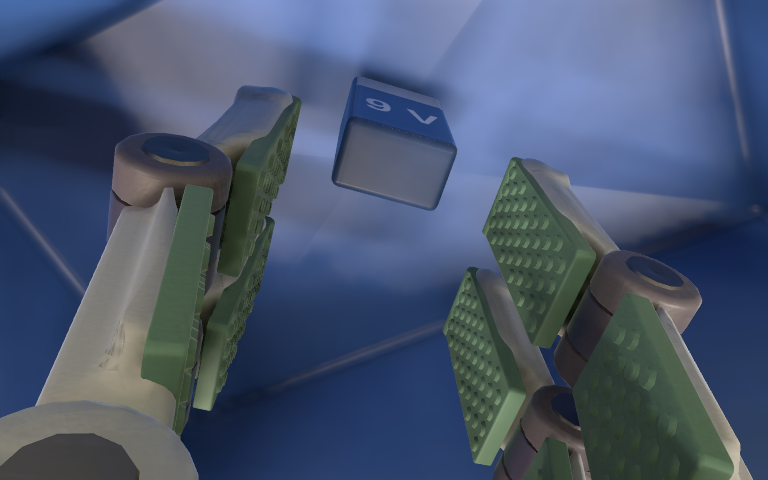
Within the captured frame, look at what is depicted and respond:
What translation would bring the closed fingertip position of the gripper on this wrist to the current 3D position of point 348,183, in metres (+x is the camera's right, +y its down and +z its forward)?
(-0.007, -0.017, 0.010)

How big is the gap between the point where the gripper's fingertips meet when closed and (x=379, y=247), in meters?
0.073

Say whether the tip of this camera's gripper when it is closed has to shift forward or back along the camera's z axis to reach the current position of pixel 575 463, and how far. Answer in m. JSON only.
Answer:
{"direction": "back", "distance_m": 0.032}

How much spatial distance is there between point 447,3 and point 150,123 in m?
0.095

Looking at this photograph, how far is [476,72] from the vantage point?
175mm

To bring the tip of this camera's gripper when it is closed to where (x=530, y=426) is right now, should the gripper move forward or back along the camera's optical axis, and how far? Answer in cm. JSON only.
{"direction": "back", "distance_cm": 2.3}

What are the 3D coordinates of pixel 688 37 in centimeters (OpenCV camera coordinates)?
(8.8, -5.8, 17.2)

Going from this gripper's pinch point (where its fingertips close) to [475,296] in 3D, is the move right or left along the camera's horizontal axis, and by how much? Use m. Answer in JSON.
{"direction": "right", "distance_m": 0.022}

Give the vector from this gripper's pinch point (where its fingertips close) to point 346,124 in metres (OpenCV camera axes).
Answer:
(-0.008, -0.030, 0.005)

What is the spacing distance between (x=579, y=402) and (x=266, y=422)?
0.150 metres

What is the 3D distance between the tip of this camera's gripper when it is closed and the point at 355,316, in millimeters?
89

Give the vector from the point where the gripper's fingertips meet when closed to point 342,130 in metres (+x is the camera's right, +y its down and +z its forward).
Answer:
(-0.009, -0.031, 0.016)

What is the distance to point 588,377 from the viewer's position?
90 millimetres

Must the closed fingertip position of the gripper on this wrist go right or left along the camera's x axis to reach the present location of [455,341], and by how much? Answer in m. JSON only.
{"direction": "right", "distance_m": 0.018}

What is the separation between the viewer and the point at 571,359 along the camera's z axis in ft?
0.322

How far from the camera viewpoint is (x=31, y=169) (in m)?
0.187

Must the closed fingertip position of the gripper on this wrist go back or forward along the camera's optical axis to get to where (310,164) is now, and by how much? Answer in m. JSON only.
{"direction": "forward", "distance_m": 0.059}

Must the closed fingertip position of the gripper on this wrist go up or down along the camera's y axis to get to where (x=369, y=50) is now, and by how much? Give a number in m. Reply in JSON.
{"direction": "up", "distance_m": 0.059}

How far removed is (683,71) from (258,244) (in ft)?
0.442

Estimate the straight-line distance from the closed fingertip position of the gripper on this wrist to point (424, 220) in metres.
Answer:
0.070
